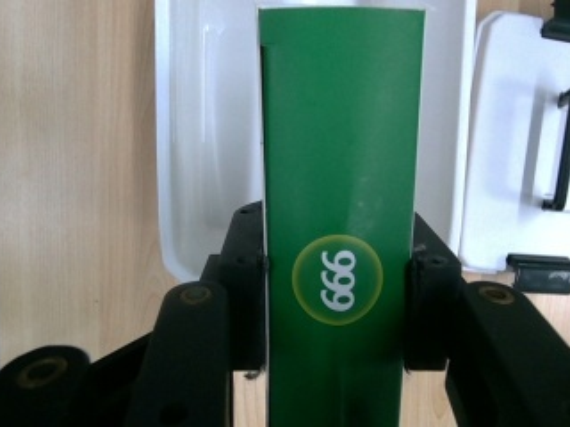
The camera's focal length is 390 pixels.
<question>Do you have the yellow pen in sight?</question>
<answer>No</answer>
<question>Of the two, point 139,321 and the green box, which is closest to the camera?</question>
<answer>The green box</answer>
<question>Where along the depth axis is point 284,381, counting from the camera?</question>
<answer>0.083 meters</answer>
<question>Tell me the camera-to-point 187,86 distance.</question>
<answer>0.317 meters</answer>
